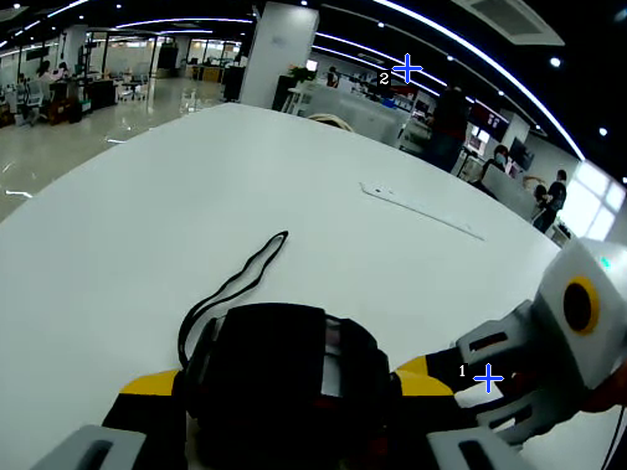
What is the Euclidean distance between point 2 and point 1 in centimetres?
~643 centimeters.
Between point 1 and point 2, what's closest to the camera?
Point 1.
